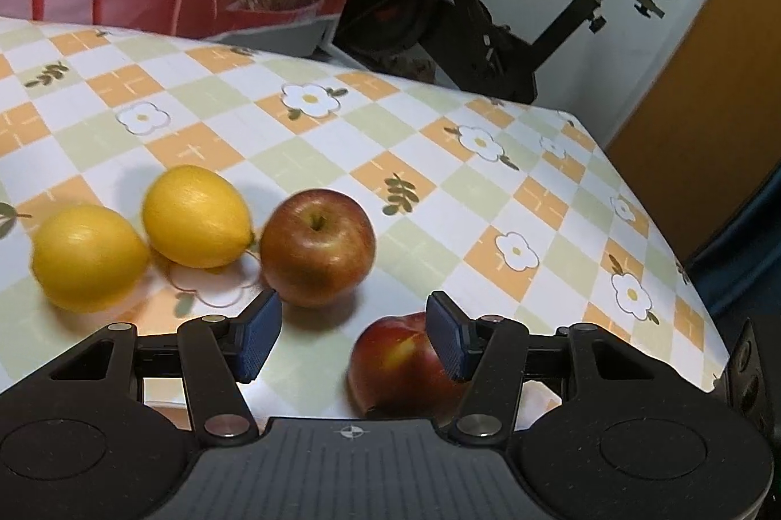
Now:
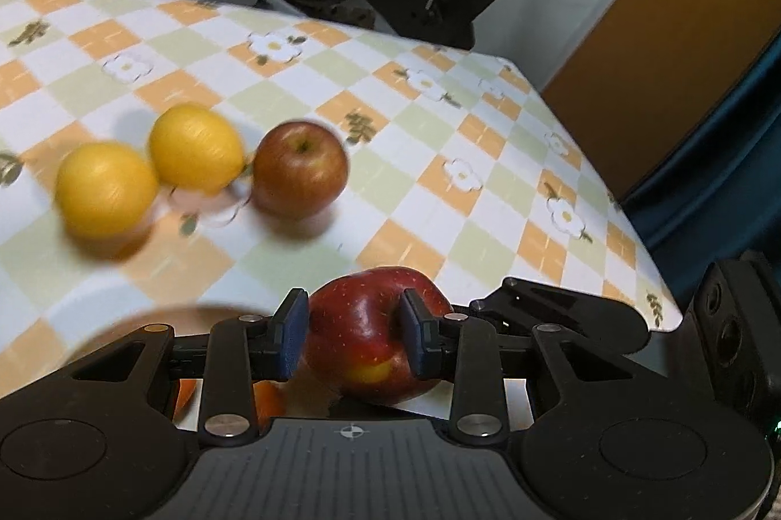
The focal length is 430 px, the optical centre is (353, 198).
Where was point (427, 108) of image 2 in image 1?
[480, 171]
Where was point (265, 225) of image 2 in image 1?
hidden
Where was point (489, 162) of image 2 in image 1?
[548, 233]
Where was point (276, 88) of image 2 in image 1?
[306, 147]
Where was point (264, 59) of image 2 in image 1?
[297, 113]
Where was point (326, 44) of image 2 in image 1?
[369, 97]
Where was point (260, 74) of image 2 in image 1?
[290, 130]
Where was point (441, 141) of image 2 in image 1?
[494, 209]
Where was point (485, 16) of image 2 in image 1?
[547, 67]
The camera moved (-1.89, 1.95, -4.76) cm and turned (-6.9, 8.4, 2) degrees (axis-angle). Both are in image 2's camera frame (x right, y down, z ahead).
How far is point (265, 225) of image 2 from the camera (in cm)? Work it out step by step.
Match in image 1: hidden, so can't triangulate
Depth by eye ≈ 28.1 cm
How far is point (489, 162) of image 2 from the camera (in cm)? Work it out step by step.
Match in image 1: (548, 233)
Lens distortion: too large to triangulate
Depth by eye ≈ 43.2 cm
